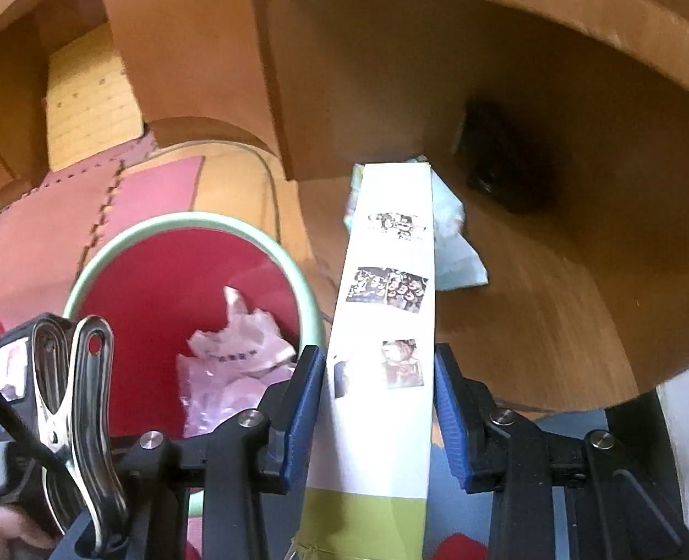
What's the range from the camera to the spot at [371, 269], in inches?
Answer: 5.5 inches
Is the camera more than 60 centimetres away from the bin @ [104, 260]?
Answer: No
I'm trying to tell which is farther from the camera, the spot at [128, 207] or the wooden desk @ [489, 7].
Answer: The spot at [128, 207]
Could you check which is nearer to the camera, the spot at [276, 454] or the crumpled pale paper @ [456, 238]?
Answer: The spot at [276, 454]
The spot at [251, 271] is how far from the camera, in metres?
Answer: 0.319 metres
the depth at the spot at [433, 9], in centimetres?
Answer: 27.6 centimetres
